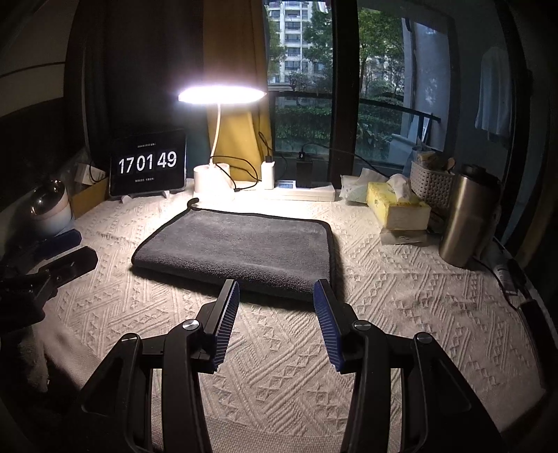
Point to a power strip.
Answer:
(303,192)

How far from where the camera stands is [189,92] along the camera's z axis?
0.276 metres

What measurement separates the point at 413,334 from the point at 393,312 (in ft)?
0.130

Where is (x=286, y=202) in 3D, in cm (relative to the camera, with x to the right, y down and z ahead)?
(2.3, -5.8, 49.0)

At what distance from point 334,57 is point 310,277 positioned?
0.611 meters

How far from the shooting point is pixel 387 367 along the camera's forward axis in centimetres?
5.2

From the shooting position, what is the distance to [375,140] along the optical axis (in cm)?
244.3

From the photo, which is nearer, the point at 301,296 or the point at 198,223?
the point at 301,296

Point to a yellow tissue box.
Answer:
[398, 206]

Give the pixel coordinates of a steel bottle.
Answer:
(464, 216)

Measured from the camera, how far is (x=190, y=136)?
0.538 m

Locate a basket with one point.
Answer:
(430, 188)

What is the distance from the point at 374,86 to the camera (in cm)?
200.2

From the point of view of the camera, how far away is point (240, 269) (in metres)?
0.255

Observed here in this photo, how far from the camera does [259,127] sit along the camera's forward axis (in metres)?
0.486

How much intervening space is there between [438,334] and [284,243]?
25.7 centimetres

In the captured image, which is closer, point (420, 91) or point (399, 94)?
point (420, 91)

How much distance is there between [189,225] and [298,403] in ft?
1.089

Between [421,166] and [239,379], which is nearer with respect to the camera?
[239,379]

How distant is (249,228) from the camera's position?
1.231 feet

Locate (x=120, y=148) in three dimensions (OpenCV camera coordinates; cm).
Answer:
(-46.4, -23.8, 48.7)

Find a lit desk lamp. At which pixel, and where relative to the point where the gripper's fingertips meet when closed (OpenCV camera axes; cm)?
[212, 181], offset (-15.5, -15.0, 37.3)

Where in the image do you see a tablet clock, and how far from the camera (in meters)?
[148, 167], 0.510 meters
